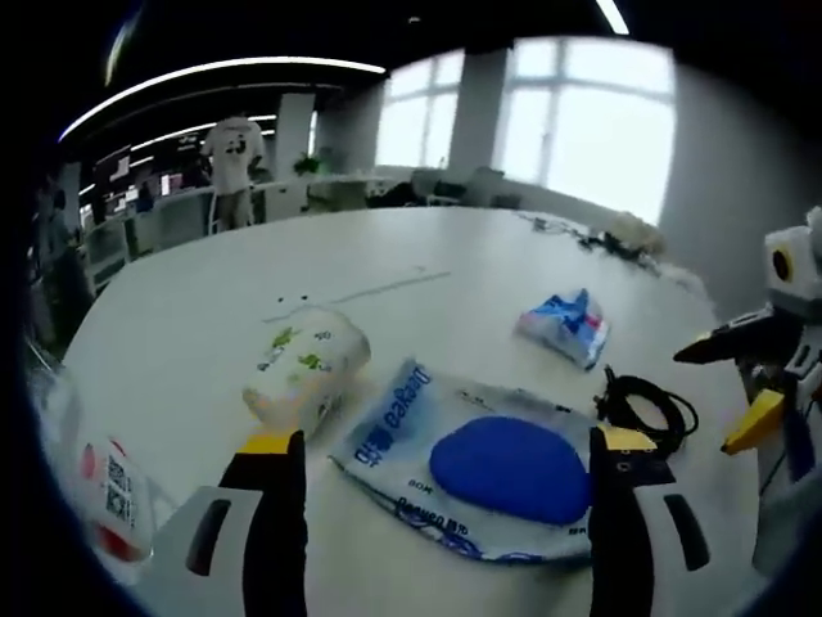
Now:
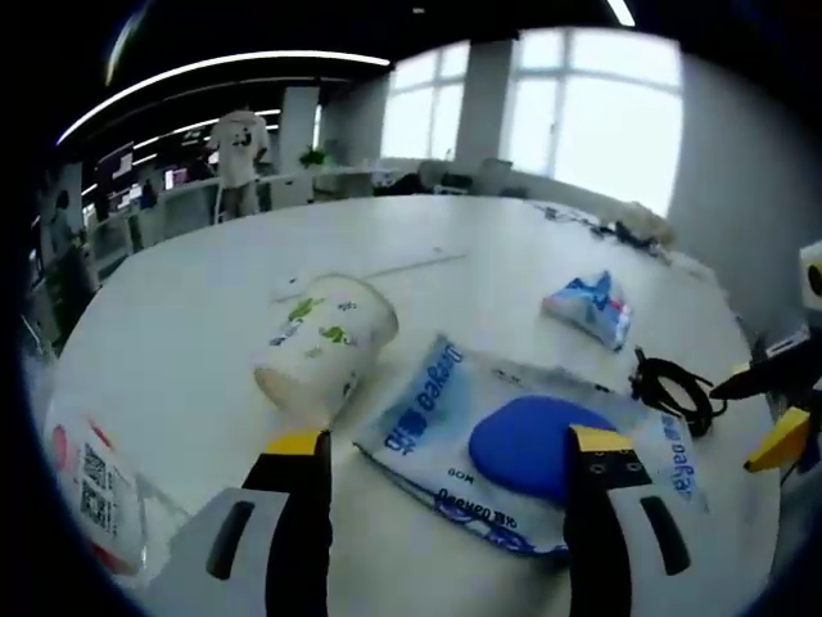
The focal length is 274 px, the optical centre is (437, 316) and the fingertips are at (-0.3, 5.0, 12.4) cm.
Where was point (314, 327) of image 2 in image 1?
[293, 355]
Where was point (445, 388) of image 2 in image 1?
[411, 408]
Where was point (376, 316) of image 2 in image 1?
[349, 344]
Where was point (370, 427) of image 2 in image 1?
[342, 442]
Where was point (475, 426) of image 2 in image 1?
[436, 443]
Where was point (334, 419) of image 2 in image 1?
[311, 437]
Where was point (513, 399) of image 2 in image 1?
[473, 419]
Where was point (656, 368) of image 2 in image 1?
[628, 386]
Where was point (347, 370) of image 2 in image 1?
[321, 393]
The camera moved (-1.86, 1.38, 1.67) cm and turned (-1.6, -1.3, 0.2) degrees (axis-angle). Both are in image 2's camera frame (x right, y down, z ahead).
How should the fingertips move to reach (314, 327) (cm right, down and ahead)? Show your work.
Same point in image 1: (293, 355)
Lens distortion: too large to triangulate
Estimated depth ≈ 13.6 cm
Right of the camera ≈ -6.6 cm
Down from the camera ≈ 0.6 cm
From the fingertips = (right, down, depth) - fingertips = (-6.6, 0.6, 13.6) - (-0.3, 5.0, 12.4) = (-6.3, -4.4, 1.2) cm
Between the fingers? no
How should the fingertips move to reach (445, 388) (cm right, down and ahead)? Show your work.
Same point in image 1: (411, 408)
Lens distortion: small
With the camera's turn undone = (411, 408) rotated by (1.6, 1.3, -0.2) degrees = (418, 399)
Parallax in x = 418 - 445 = -27 px
Pixels from centre = 418 - 437 = -19 px
Depth = (focal length * move right - pixels from centre * move ahead) / parallax = (274 * (-1.86) - (-19) * 1.67) / (-27) = (-509.64 - (-31.73)) / (-27) = -477.91 / (-27) = 17.7 cm
Right of the camera = (x - centre x) * depth / focal length = (445 - 437) * 17.7 / 274 = 0.5 cm
Down from the camera = (y - centre y) * depth / focal length = (388 - 316) * 17.7 / 274 = 4.7 cm
From the fingertips = (right, down, depth) - fingertips = (0.5, 4.7, 17.7) - (-0.3, 5.0, 12.4) = (0.8, -0.3, 5.3) cm
Between the fingers? no
